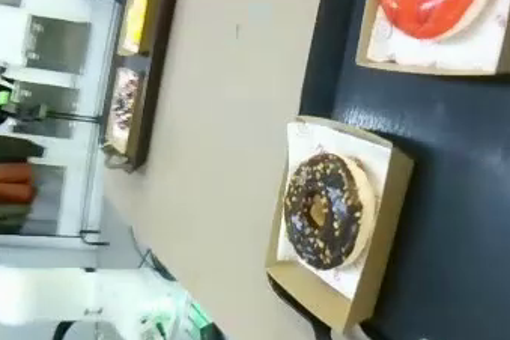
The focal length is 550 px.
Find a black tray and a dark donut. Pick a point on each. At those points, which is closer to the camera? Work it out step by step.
Black tray: pixel (507, 149), depth ≈ 31.4 cm
Dark donut: pixel (324, 188), depth ≈ 41.9 cm
Depths: 31.4 < 41.9
Closer: black tray
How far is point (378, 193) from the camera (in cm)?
38.4
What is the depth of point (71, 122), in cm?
428.4
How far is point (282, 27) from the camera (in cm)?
57.2
